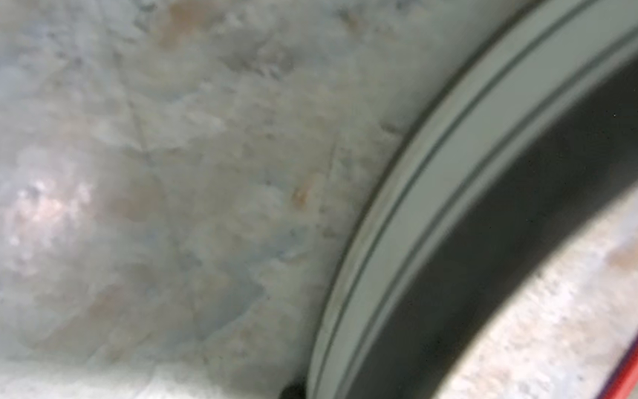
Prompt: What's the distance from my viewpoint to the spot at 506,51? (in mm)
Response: Roughly 68 mm.

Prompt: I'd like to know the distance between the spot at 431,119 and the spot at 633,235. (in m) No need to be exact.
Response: About 0.05 m.

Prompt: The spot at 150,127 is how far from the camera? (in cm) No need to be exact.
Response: It's about 7 cm away.

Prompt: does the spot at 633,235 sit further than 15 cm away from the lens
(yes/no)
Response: No.

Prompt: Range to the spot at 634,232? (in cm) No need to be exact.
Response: Roughly 9 cm.

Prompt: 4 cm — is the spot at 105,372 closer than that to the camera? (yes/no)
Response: No.

